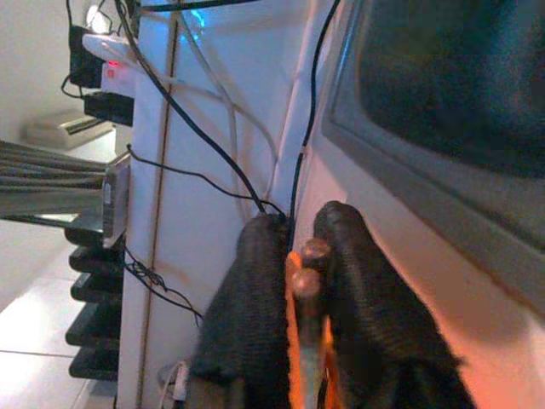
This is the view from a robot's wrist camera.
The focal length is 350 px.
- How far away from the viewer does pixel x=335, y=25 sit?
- 441 millimetres.
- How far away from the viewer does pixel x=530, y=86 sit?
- 334 millimetres.
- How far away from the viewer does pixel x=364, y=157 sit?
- 297 millimetres.
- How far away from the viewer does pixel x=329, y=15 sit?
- 431 millimetres.
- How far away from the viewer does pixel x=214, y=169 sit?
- 499 millimetres.
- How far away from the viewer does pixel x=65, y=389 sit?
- 760 millimetres.
